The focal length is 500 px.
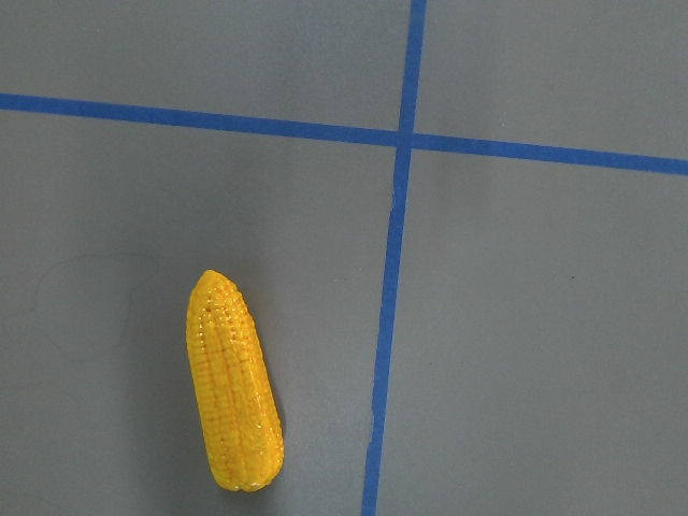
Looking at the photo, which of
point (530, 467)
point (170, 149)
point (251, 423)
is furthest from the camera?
point (530, 467)

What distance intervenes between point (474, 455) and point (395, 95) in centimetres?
24.8

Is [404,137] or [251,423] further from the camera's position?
[404,137]

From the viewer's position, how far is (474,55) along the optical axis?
0.321 m

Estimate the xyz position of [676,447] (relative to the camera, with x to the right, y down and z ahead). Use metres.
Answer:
(0.233, 0.134, 0.345)

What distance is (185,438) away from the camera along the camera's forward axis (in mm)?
330

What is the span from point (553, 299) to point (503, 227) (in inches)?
2.35

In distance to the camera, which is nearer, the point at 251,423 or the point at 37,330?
the point at 251,423

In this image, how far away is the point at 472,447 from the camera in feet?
1.112

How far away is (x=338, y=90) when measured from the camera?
1.047 feet

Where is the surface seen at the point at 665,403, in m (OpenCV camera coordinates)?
(0.223, 0.102, 0.343)

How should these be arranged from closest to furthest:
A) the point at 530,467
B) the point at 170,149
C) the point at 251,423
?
the point at 251,423 < the point at 170,149 < the point at 530,467

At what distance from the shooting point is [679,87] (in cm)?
32.8

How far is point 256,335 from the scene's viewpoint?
1.027ft

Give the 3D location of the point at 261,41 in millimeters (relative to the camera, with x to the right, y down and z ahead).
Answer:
(-52, -137, 315)

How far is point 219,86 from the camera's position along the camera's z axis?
1.037 feet

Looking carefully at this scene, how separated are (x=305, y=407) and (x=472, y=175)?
0.190 metres

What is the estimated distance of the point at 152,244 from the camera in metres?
0.321

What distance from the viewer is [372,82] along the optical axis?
320mm

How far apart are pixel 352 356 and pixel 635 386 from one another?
0.648ft

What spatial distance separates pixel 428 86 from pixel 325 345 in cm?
18.3

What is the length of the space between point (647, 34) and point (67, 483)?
486mm
